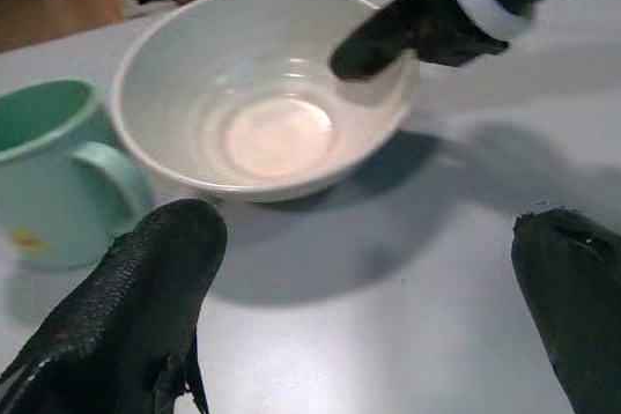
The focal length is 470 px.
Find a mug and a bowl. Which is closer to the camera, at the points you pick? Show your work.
Mug: pixel (43, 163), depth: about 21.9 cm
Bowl: pixel (230, 104), depth: about 32.4 cm
Comparison: 21.9 < 32.4
Closer: mug
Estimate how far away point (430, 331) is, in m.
0.217
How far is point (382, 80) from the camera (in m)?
0.293
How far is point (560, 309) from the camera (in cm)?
8.3
